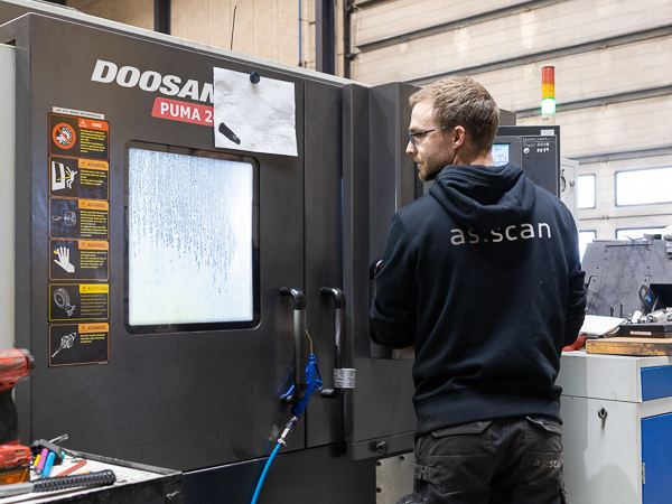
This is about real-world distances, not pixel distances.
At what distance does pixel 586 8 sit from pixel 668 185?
1301 mm

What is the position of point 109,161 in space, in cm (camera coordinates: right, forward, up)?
(-48, 152, 19)

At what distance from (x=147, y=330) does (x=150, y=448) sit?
26cm

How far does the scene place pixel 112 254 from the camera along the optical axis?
5.00 feet

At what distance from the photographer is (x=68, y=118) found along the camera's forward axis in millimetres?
1461

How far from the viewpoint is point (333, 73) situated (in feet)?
19.5

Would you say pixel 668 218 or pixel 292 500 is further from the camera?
pixel 668 218

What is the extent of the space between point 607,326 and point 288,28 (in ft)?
15.1

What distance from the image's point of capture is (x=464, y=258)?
4.56 ft

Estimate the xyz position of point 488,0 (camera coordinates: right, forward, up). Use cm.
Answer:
(111, 517, 183)

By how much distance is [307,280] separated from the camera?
6.27 ft

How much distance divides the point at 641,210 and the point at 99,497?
169 inches

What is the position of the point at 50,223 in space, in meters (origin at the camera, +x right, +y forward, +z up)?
(-0.57, 1.43, 0.06)

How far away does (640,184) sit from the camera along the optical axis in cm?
460

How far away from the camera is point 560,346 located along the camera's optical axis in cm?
150

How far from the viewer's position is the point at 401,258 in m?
1.43

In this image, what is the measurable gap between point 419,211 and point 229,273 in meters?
0.55

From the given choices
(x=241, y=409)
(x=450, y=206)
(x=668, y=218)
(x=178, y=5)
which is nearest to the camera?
(x=450, y=206)

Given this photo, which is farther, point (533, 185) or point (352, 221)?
point (352, 221)

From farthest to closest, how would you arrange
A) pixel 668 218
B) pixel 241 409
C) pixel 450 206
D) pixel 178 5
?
pixel 178 5
pixel 668 218
pixel 241 409
pixel 450 206

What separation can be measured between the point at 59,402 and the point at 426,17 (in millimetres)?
4728

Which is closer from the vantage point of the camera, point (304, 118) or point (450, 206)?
point (450, 206)

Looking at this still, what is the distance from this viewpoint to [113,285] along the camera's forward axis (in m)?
1.53
